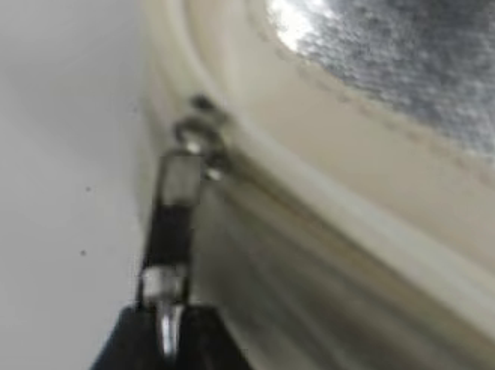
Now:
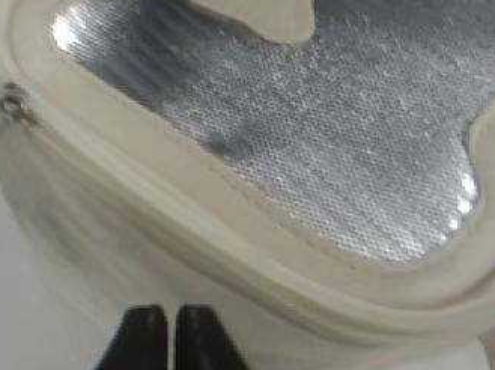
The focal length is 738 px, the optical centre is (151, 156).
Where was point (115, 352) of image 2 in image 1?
on the gripper
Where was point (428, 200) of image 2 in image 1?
out of view
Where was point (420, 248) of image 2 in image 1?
out of view
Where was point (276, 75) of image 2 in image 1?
out of view
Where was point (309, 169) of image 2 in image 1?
out of view
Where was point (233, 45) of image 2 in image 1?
out of view
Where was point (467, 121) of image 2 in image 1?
out of view
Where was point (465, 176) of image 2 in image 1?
out of view
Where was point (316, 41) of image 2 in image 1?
out of view
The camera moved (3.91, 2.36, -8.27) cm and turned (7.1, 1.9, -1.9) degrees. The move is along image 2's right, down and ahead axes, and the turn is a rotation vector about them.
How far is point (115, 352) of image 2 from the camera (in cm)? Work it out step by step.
In image 1: it moves with the camera, so can't triangulate
Depth by eye ~ 9.9 cm
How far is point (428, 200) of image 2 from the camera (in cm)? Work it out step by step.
In image 1: out of view, so can't triangulate
Depth by eye ~ 17.3 cm
